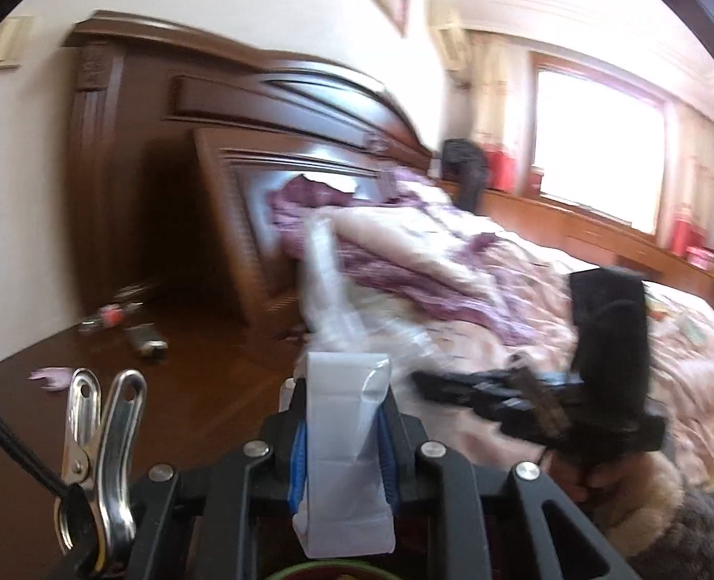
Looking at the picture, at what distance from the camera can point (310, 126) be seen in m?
0.743

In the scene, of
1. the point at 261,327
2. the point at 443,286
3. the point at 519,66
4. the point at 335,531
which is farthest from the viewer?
the point at 519,66

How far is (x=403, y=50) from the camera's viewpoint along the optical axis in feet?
4.201

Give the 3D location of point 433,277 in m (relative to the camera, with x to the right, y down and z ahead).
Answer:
(0.126, -0.021, 0.508)

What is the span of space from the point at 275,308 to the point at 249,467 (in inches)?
16.44

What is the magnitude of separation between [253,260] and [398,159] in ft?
3.920

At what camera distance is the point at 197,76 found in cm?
39.6

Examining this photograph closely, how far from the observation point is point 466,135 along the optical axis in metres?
2.616

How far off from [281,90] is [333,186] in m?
0.285

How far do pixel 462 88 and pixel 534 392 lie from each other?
3.245m

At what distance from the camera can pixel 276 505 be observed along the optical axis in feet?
0.205

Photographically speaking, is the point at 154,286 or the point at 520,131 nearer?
the point at 154,286

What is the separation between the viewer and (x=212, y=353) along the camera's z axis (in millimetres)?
335

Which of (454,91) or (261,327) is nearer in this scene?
(261,327)

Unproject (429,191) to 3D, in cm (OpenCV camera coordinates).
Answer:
(32.4, -43.7, 131.7)

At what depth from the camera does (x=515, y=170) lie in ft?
8.297

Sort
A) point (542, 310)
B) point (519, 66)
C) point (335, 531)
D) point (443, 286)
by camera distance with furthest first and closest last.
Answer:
point (519, 66), point (542, 310), point (443, 286), point (335, 531)

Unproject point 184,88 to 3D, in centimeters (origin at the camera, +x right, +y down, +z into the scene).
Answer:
(-27.9, -34.1, 38.0)

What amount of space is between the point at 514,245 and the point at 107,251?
1.039m

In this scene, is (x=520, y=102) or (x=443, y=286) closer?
(x=443, y=286)

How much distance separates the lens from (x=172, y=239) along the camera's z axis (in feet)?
1.508

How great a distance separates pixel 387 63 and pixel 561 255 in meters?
1.121

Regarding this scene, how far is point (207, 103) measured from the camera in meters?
0.437
